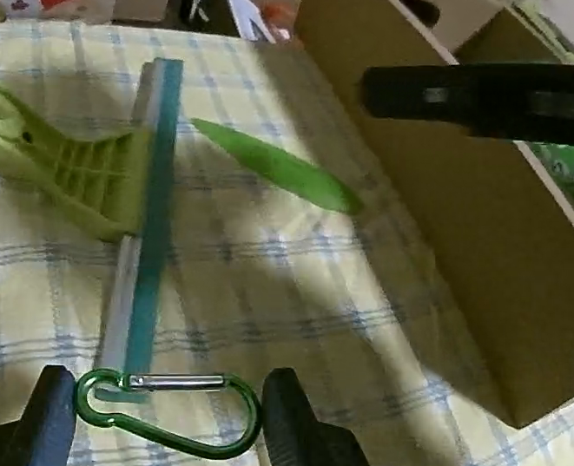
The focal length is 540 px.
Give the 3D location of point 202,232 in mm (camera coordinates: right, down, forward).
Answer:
(-42, -1, 265)

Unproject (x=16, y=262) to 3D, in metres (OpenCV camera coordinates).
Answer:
(-0.116, 0.013, 0.211)

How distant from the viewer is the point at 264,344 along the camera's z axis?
0.235 meters

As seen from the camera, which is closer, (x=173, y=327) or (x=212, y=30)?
(x=173, y=327)

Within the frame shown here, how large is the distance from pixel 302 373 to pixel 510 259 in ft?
0.417

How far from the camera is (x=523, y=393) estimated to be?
0.260 meters

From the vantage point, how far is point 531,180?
0.254 metres

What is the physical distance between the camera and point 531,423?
0.833 ft

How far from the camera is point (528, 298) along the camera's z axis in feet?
0.848

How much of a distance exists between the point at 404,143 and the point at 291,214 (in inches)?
3.86

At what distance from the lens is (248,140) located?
32.6cm

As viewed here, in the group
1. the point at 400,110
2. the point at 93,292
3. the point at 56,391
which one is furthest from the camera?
the point at 93,292

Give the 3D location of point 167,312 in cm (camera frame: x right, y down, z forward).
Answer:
(-5.1, 3.5, 22.6)

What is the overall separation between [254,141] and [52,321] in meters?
0.173

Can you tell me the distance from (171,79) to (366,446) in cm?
24.3

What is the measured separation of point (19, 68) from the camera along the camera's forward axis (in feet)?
0.955

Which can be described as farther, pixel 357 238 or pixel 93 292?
pixel 357 238

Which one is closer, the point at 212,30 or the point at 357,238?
the point at 357,238

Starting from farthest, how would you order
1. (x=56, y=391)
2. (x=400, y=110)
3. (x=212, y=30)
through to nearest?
1. (x=212, y=30)
2. (x=400, y=110)
3. (x=56, y=391)

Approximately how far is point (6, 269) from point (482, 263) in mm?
244

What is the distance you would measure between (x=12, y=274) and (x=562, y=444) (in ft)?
1.003

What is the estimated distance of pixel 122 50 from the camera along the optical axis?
0.341 meters

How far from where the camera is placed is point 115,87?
0.312 metres
